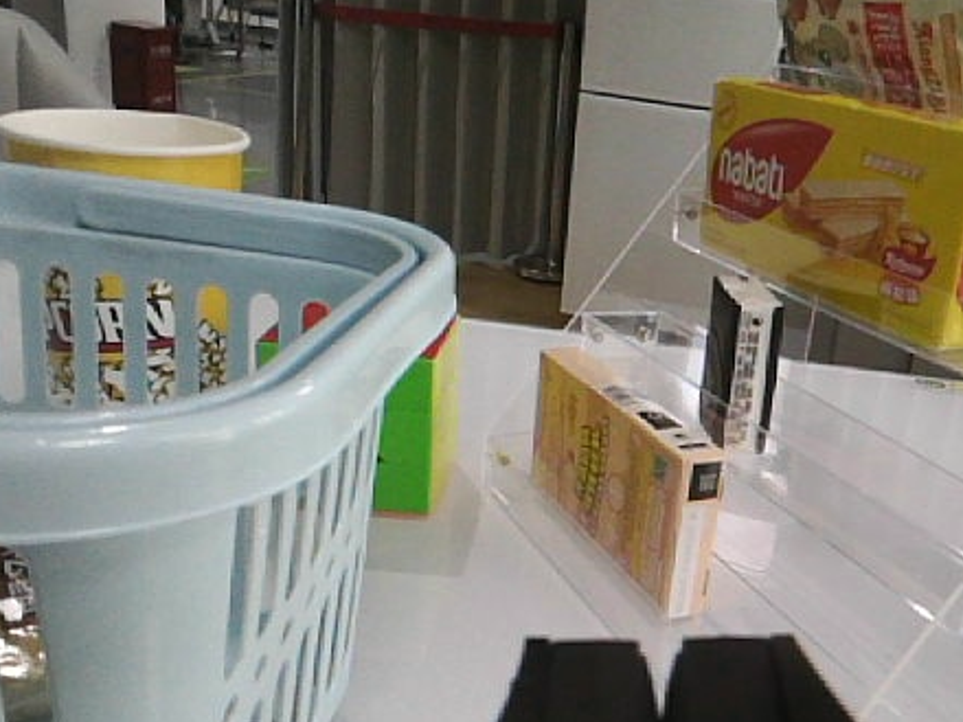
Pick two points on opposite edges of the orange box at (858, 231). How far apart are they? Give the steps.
True size ≈ 9.2 cm
Opposite edges: (844, 310), (882, 105)
Apparent size = sqrt((882 - 844)^2 + (310 - 105)^2) = 208 px
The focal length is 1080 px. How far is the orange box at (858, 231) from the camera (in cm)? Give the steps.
Depth = focal length * true size / apparent size = 1080 * 9.2 / 208 = 47.8 cm
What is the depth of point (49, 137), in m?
0.561
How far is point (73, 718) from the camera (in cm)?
23.8
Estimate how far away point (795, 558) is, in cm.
58.8
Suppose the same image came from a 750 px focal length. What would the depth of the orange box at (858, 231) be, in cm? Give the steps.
Depth = focal length * true size / apparent size = 750 * 9.2 / 208 = 33.2 cm
